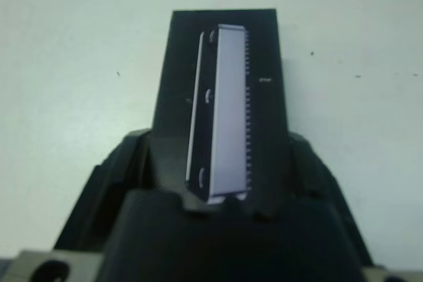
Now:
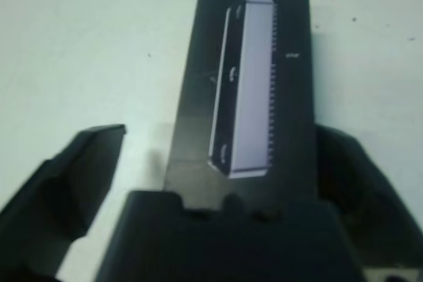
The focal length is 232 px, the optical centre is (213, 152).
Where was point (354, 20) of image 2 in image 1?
[311, 53]
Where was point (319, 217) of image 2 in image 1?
on the gripper
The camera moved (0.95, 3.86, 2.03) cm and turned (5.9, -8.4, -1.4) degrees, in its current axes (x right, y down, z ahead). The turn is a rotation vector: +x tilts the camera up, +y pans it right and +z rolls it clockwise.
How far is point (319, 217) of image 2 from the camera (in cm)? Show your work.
Match in image 1: it moves with the camera, so can't triangulate
Estimated depth ≈ 5.6 cm
